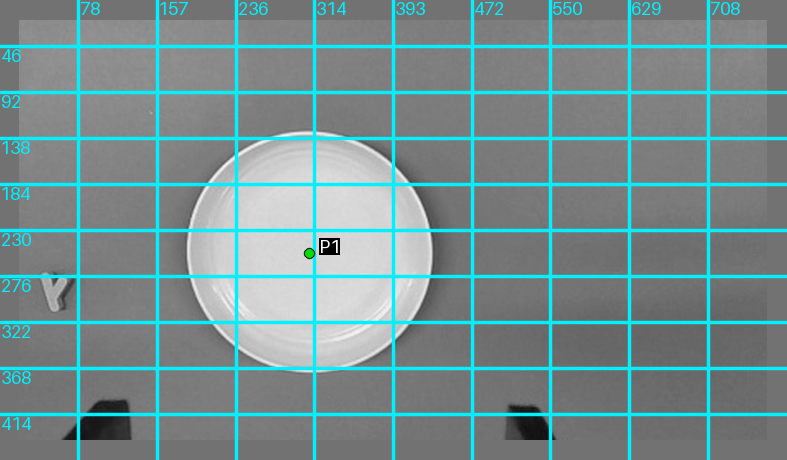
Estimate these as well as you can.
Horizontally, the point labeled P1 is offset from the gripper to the left.
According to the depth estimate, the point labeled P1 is 536 millimetres from the camera.
